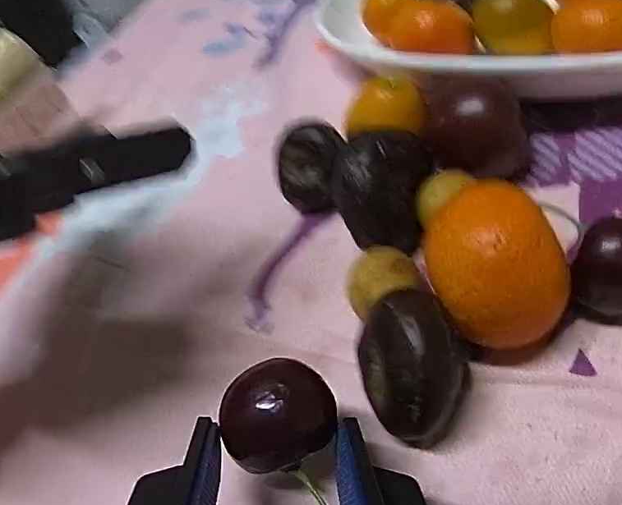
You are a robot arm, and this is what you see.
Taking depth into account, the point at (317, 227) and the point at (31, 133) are 29 cm apart.
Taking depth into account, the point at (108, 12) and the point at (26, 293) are 129 cm apart.
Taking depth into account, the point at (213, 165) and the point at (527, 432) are 21 cm apart.
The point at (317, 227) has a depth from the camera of 21 cm.
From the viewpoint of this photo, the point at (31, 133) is 36 cm away.
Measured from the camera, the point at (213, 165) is 27 cm away.
